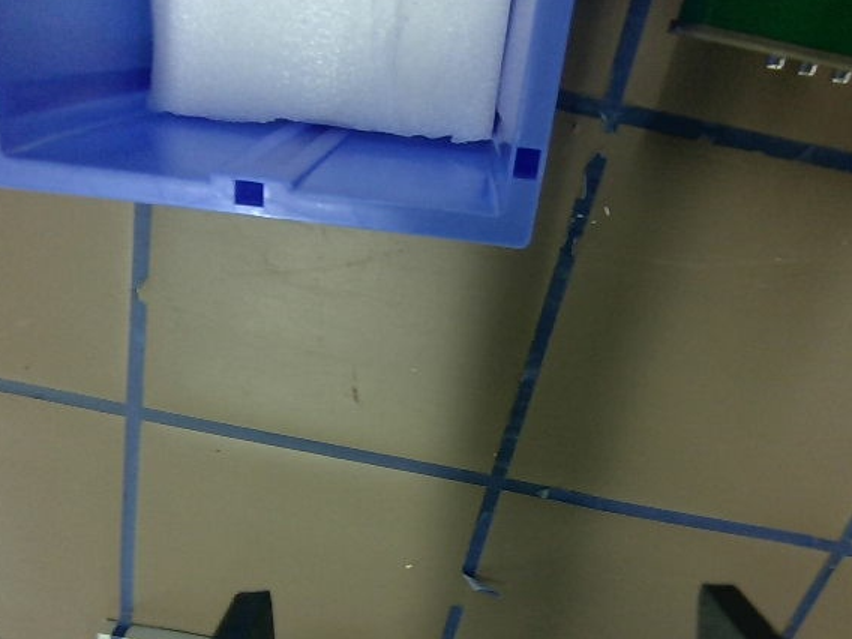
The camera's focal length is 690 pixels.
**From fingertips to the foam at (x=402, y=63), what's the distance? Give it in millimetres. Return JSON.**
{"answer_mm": 255}

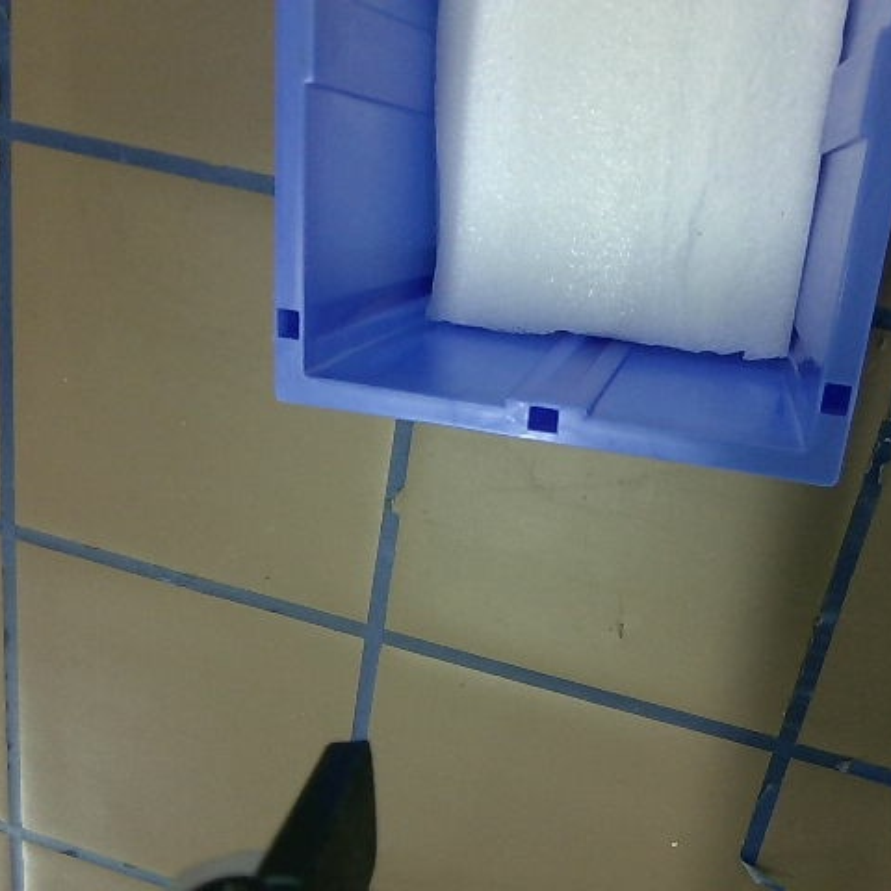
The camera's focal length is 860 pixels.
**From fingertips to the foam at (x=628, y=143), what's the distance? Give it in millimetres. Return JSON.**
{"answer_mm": 281}

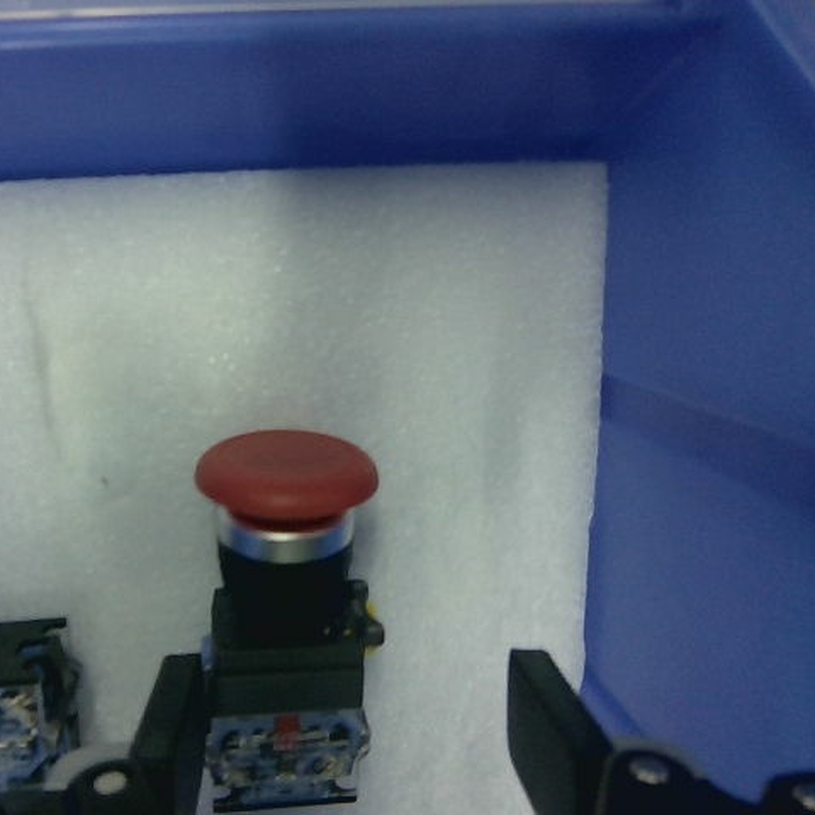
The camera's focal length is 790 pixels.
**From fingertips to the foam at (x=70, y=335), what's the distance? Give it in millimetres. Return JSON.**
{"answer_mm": 102}

